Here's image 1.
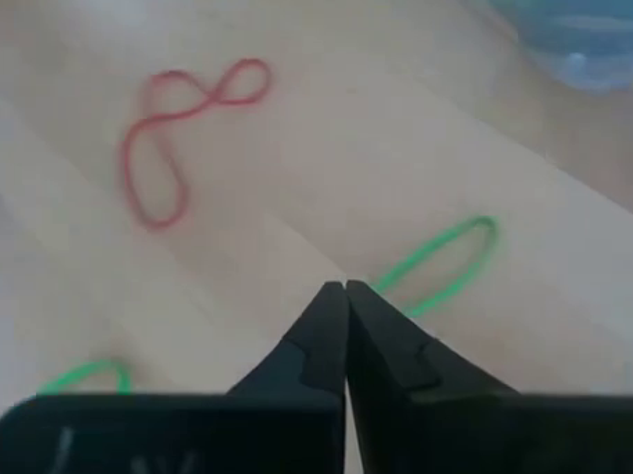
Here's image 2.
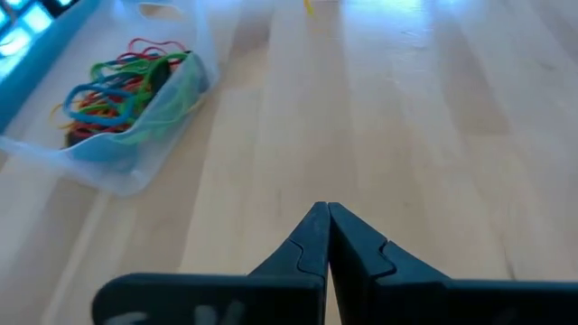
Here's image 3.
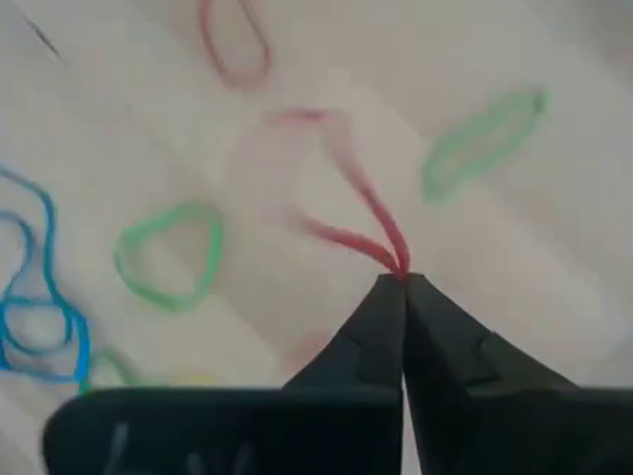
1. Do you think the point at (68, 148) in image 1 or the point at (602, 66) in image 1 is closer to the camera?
point at (602, 66) in image 1
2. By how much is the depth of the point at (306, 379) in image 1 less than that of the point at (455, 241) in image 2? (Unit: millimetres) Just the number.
151
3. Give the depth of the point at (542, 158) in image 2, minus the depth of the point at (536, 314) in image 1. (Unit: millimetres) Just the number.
54
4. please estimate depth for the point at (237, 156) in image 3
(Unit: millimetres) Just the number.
258
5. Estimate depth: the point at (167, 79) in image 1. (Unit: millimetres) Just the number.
250
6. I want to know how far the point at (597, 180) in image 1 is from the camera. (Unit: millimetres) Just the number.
194
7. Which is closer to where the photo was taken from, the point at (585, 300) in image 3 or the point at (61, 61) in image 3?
point at (585, 300) in image 3
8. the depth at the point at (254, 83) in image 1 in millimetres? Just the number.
238
